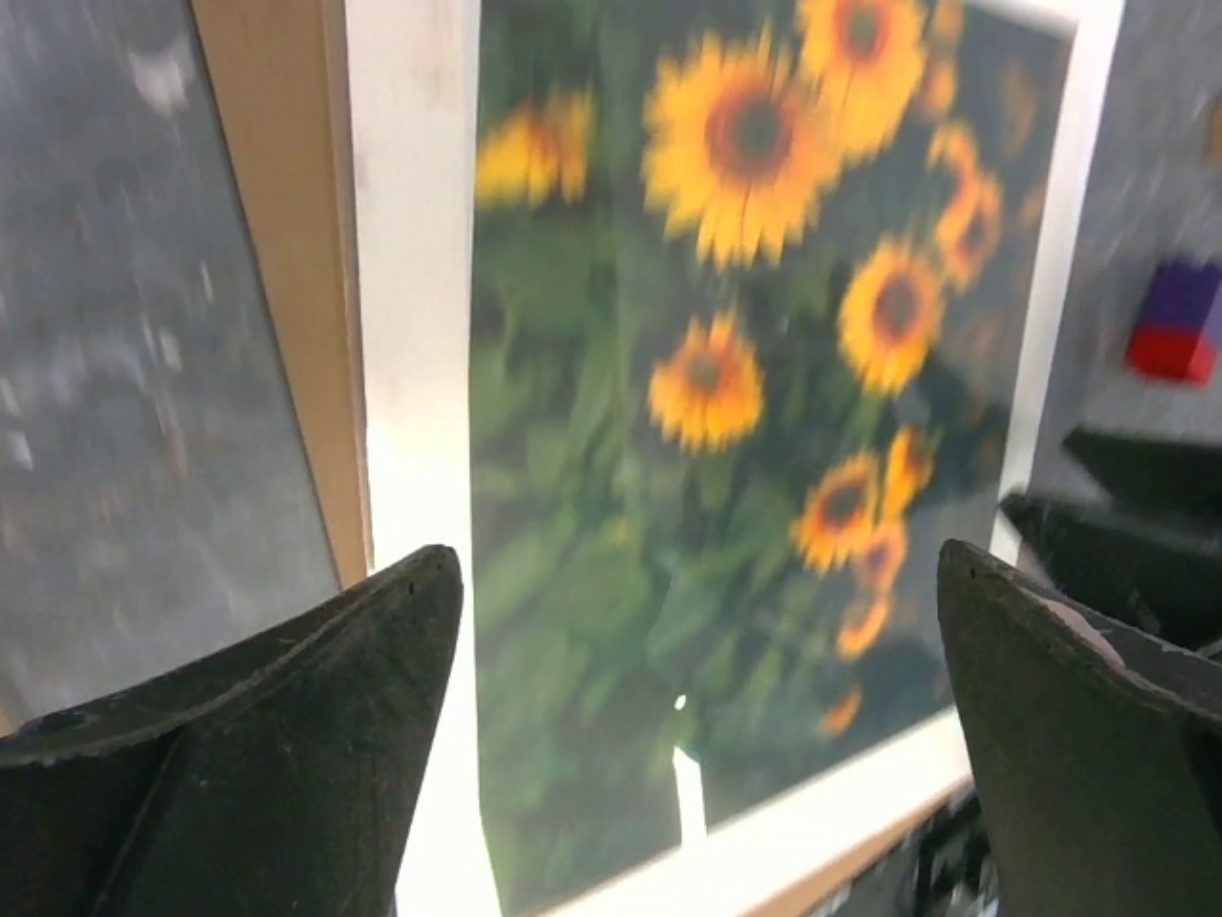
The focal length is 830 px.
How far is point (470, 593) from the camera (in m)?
0.222
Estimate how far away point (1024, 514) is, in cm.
31.3
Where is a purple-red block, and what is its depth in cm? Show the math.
Location: (1190, 304)
Opposite edges: (1164, 379), (1203, 263)
Apparent size = √((1203 - 1164)² + (379 - 263)²) = 122 px
True size ≈ 6.2 cm
Distance = focal length · true size / apparent size = 830 · 6.2 / 122 = 42.2 cm
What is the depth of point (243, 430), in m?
0.178
